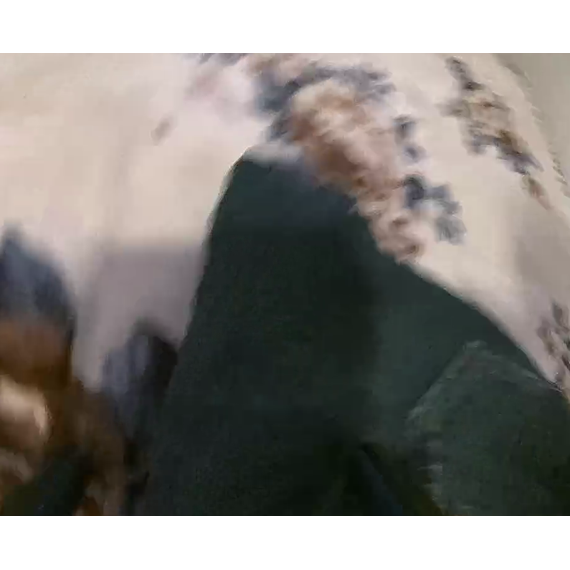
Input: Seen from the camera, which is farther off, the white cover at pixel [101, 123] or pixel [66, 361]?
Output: the white cover at pixel [101, 123]
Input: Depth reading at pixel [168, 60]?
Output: 19.6cm
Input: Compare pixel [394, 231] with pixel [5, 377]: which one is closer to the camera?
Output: pixel [5, 377]
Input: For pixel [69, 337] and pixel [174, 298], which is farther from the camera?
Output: pixel [174, 298]
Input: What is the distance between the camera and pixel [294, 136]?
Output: 21.8cm
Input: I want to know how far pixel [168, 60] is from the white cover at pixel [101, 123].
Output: 6.7cm
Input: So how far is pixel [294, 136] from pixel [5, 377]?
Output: 19.6cm
